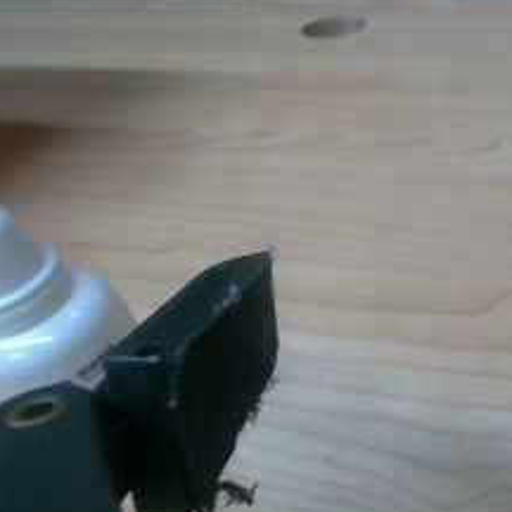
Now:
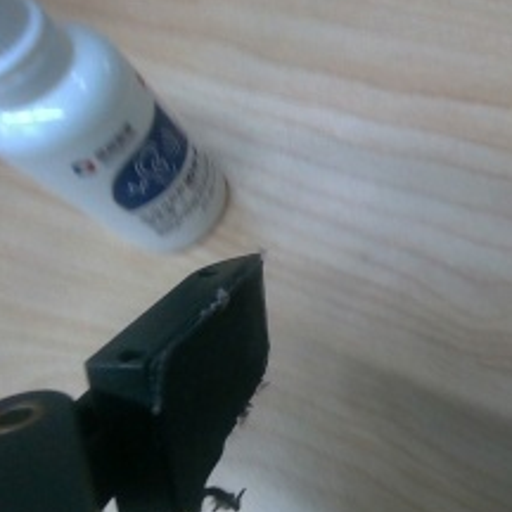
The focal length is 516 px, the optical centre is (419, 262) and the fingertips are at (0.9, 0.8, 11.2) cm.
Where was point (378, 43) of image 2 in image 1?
[328, 274]
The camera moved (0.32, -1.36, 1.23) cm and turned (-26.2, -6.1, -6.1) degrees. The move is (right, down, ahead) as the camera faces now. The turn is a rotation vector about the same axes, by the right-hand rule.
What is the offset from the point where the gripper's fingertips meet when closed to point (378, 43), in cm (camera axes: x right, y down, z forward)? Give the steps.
Match in image 1: (328, 274)
Lens distortion: small
With the camera's turn undone = (328, 274) rotated by (26.2, 6.1, 6.1) degrees = (391, 17)
Shift in y = 17 - 43 = -26 px
Pixels from centre = 17 - 262 = -245 px
Depth = (focal length * move down - pixels from centre * move ahead) / shift = (516 * (-1.36) - (-245) * 1.23) / (-26) = (-701.76 - (-301.35)) / (-26) = -400.41 / (-26) = 15.4 cm
Right of the camera = (x - centre x) * depth / focal length = (378 - 419) * 15.4 / 516 = -1.2 cm
Down from the camera = (y - centre y) * depth / focal length = (43 - 262) * 15.4 / 516 = -6.5 cm
From the fingertips = (right, down, depth) - fingertips = (-1.2, -6.5, 15.4) - (0.9, 0.8, 11.2) = (-2.1, -7.3, 4.2) cm
If I closed now, would that point be between the fingertips? no
